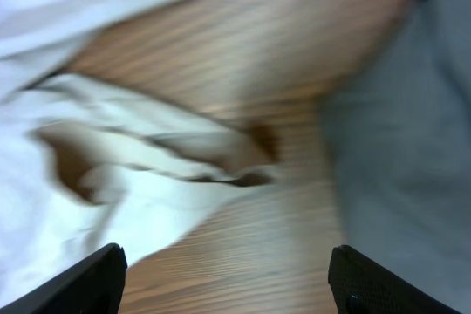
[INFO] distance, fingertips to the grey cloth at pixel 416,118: 159 mm
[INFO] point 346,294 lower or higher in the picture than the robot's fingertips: lower
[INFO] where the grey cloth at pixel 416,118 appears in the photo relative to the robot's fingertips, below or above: above
